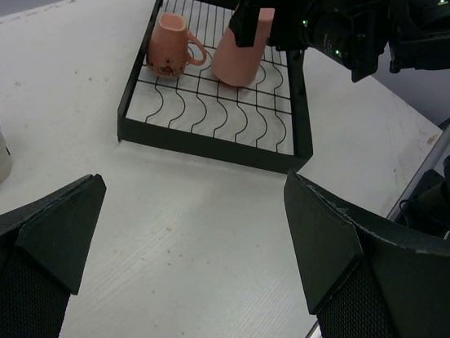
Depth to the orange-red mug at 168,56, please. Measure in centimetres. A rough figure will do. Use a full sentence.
The orange-red mug at 168,56 is at a depth of 50 cm.
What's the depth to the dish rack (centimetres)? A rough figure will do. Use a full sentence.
The camera sees the dish rack at a depth of 54 cm.
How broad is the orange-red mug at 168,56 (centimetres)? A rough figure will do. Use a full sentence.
The real-world width of the orange-red mug at 168,56 is close to 9 cm.
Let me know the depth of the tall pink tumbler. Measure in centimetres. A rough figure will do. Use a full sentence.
In camera coordinates, the tall pink tumbler has a depth of 53 cm.
